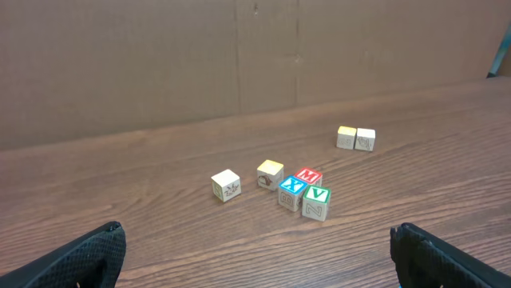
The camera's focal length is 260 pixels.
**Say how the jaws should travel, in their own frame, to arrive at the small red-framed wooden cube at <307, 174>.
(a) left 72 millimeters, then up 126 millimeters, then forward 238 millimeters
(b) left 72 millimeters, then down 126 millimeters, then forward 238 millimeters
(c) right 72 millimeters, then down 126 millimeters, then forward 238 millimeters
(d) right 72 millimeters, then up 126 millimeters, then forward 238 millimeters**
c

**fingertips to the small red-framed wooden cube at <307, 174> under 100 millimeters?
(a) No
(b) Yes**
a

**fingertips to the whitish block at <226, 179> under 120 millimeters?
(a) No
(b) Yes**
a

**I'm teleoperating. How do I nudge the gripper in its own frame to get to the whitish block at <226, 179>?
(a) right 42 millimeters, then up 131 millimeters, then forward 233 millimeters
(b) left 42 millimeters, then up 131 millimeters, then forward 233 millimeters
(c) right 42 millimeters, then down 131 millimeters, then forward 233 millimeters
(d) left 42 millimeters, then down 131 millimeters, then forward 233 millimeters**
d

